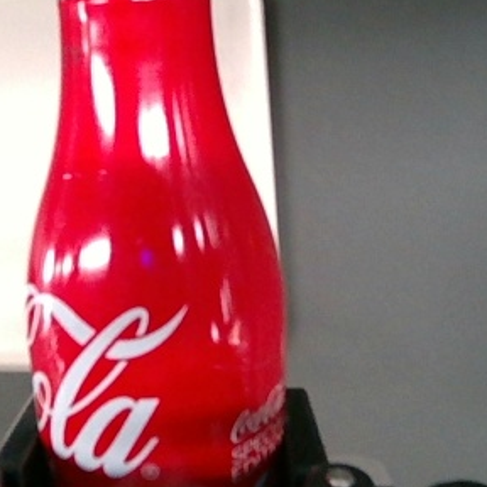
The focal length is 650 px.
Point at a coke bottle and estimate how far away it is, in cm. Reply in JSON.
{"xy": [156, 339], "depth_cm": 11.0}
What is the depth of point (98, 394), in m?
0.114
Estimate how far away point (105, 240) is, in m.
0.110
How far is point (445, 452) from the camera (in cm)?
41.4
